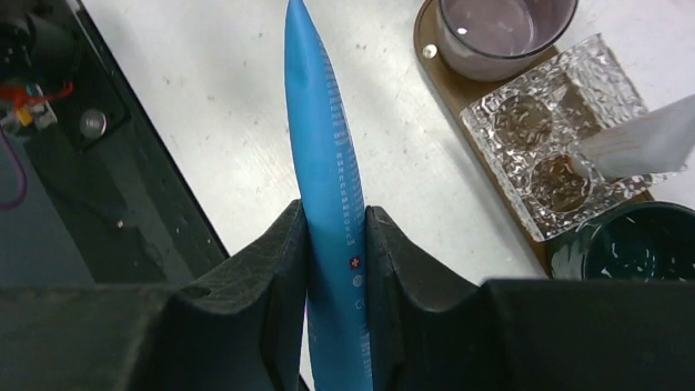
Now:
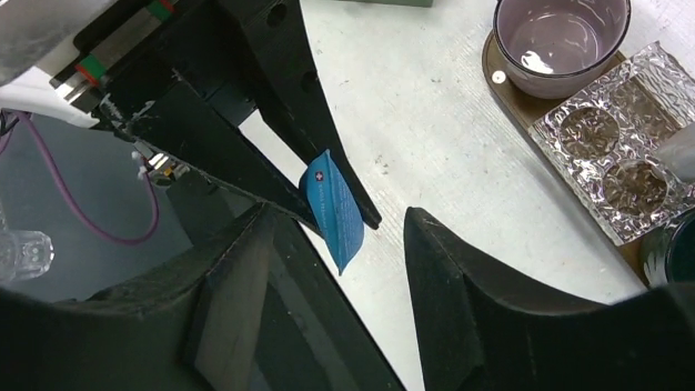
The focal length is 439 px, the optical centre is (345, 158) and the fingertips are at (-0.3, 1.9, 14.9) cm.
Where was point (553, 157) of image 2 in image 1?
[484, 144]
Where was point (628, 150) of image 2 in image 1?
[560, 144]
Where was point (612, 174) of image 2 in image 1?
[535, 167]
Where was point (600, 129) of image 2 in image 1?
[524, 118]
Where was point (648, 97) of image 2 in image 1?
[573, 90]
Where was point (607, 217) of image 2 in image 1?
[532, 211]
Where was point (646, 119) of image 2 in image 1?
[568, 112]
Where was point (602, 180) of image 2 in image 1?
[530, 173]
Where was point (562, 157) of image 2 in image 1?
[493, 145]
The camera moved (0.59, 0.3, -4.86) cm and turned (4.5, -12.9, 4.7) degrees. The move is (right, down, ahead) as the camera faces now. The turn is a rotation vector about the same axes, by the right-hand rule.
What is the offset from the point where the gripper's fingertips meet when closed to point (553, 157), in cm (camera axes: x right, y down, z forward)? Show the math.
In image 1: (484, 144)
Lens distortion: small
Corrected for the turn = (484, 144) rotated by (-4.5, 12.9, -4.7) degrees = (603, 162)
Disparity in x = 603 - 553 = 50 px
Pixels from centre = 603 - 345 = 258 px
Depth = (focal length · move right - pixels from centre · move ahead) / disparity = (439 · 0.59 - 258 · (-4.86)) / 50 = (259.01 - (-1253.88)) / 50 = 1512.89 / 50 = 30.3 cm
Right of the camera ≈ 14.5 cm
Down from the camera ≈ -0.1 cm
Offset = (right, down, depth) - fingertips = (14.5, -0.1, 30.3) - (-0.3, 1.9, 14.9) = (14.8, -2.0, 15.4) cm
Would closing now pinch that exact spot? no
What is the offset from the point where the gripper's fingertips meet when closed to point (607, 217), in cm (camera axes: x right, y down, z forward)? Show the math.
In image 1: (532, 211)
Lens distortion: small
Corrected for the turn = (532, 211) rotated by (-4.5, 12.9, -4.7) degrees = (673, 234)
Disparity in x = 673 - 607 = 66 px
Pixels from centre = 673 - 345 = 328 px
Depth = (focal length · move right - pixels from centre · move ahead) / disparity = (439 · 0.59 - 328 · (-4.86)) / 66 = (259.01 - (-1594.08)) / 66 = 1853.09 / 66 = 28.1 cm
Right of the camera ≈ 17.1 cm
Down from the camera ≈ 3.8 cm
Offset = (right, down, depth) - fingertips = (17.1, 3.8, 28.1) - (-0.3, 1.9, 14.9) = (17.4, 1.9, 13.2) cm
Would closing now pinch that exact spot? no
